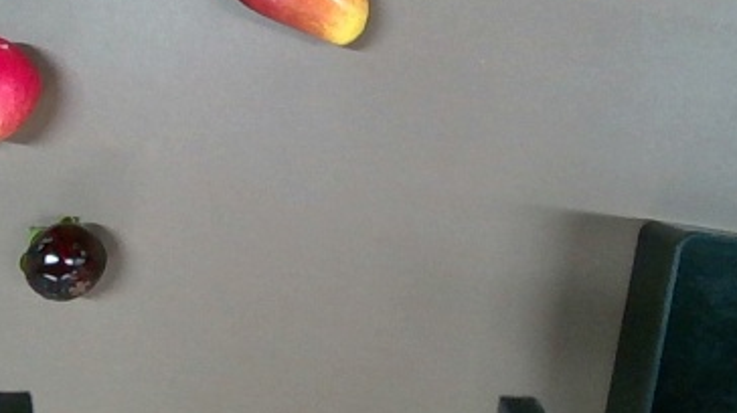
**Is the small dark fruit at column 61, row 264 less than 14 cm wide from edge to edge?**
Yes

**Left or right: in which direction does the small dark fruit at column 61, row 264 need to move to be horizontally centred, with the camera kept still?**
right

